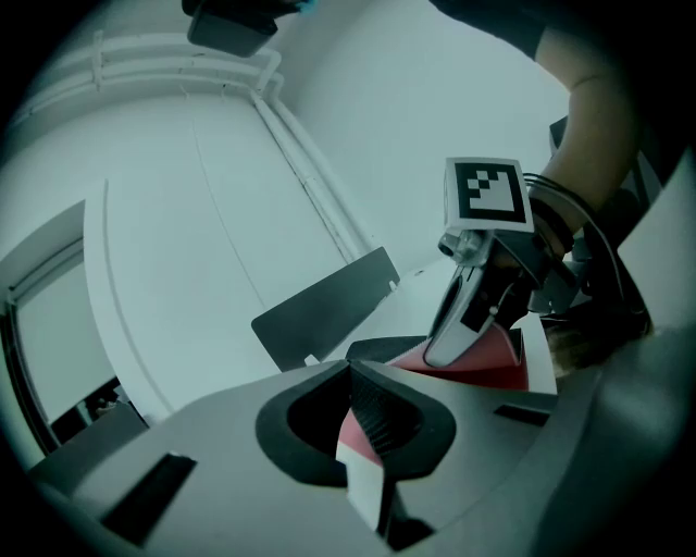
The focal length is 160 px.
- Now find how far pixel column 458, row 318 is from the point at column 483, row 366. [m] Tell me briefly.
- I'd say 0.059 m.
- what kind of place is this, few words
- indoor room, pale walls, exposed pipes
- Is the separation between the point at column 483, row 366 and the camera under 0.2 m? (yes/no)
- Yes.
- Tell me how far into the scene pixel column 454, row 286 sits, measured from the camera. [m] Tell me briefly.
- That's 0.158 m.
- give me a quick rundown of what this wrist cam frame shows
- Fisheye view from a gripper, with its dark jaws at the bottom centre around something pink and white. Beyond it, a person's arm reaches in from the right with a second gripper-like device that carries a black-and-white marker, next to a red or pink item. Behind that is a pale wall with white pipes and a window or opening on the left.
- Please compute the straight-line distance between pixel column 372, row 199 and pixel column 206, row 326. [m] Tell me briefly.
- About 1.060 m apart.
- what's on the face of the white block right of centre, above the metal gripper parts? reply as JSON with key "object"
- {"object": "black-and-white square fiducial marker"}
